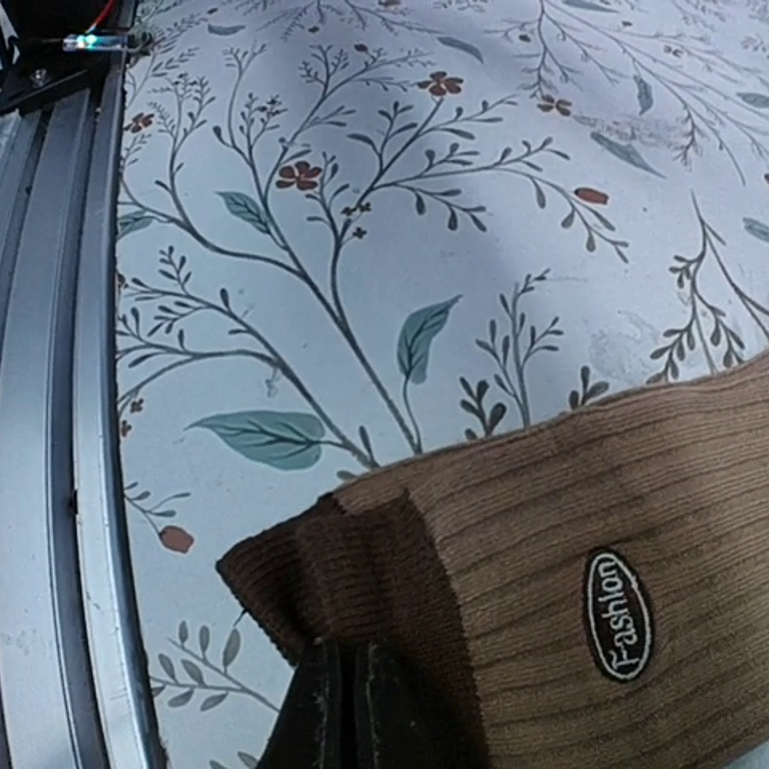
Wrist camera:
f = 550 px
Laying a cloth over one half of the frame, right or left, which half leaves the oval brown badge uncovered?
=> left
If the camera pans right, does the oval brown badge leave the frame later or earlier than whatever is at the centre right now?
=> later
